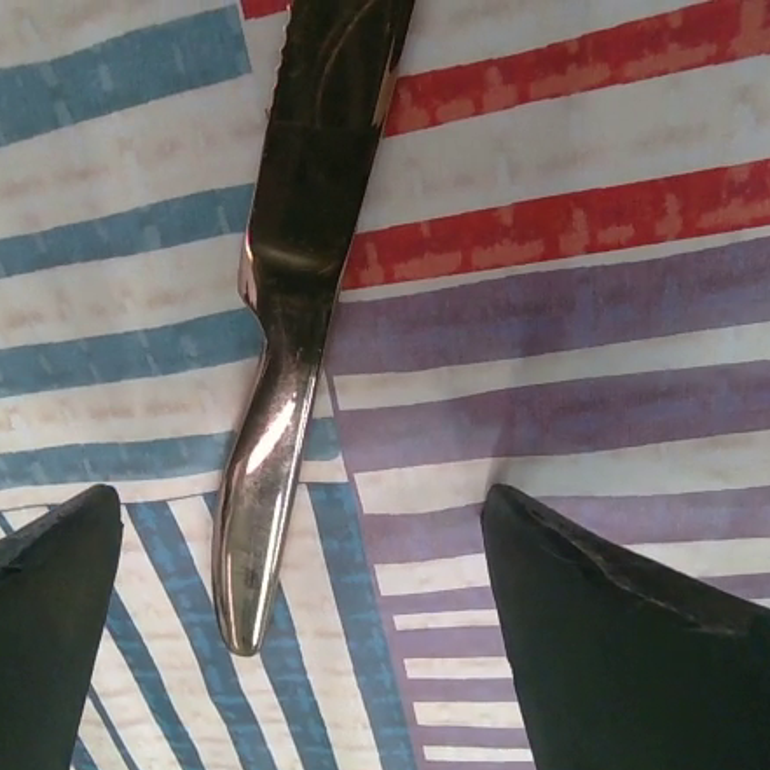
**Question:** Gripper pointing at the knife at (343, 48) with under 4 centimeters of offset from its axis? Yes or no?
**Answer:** no

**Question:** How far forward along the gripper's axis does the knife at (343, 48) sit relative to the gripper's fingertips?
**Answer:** The knife at (343, 48): 3.4 centimeters.

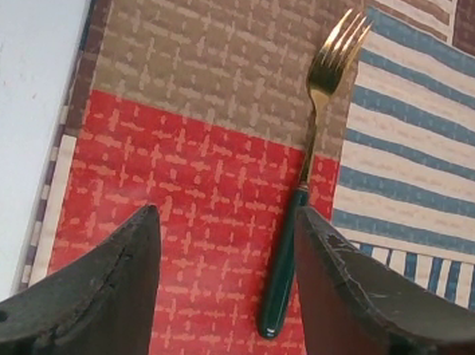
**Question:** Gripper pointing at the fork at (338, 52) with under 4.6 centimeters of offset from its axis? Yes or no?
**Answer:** no

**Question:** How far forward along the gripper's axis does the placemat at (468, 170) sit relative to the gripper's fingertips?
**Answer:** The placemat at (468, 170): 15.1 centimeters.

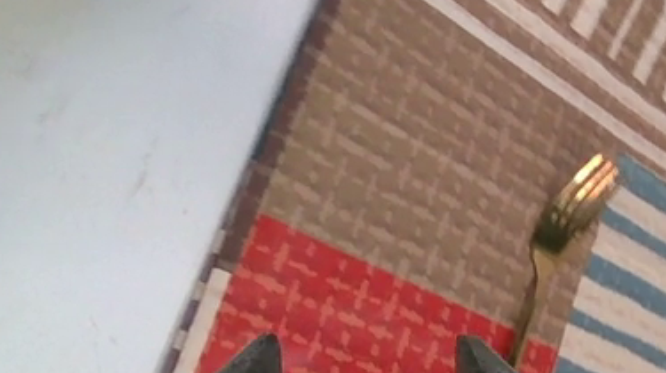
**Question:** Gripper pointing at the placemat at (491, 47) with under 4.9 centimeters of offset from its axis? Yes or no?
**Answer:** no

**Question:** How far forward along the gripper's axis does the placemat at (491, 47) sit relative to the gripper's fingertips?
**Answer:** The placemat at (491, 47): 18.3 centimeters.

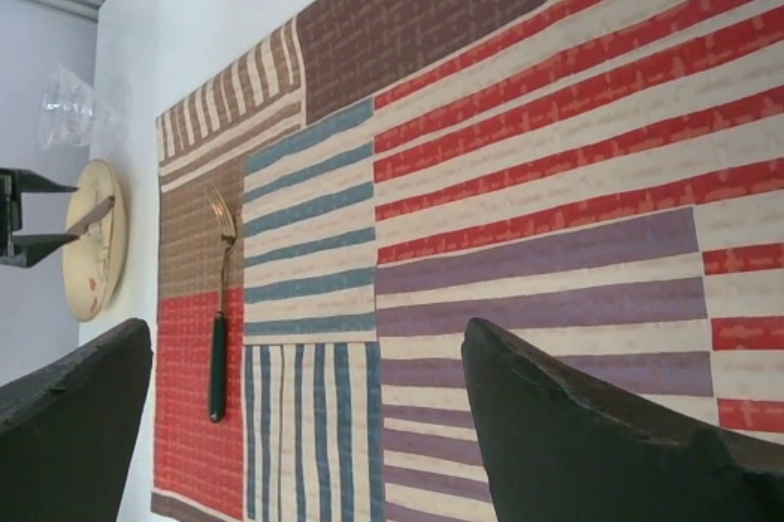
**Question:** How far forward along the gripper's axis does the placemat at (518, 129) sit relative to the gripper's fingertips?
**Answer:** The placemat: 13.7 centimeters.

